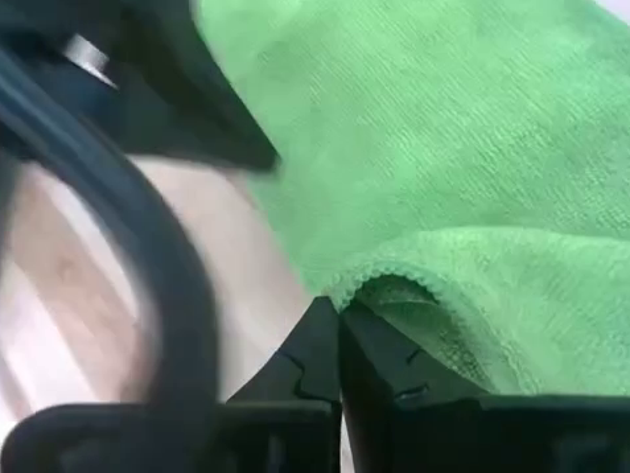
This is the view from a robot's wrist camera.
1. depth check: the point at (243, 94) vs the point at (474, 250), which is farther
The point at (243, 94).
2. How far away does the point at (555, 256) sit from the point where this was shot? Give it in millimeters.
153 millimeters.
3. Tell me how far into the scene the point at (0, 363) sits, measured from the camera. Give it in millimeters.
252 millimeters.
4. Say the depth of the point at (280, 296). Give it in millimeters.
194 millimeters.
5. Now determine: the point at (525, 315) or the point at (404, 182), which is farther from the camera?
The point at (404, 182).
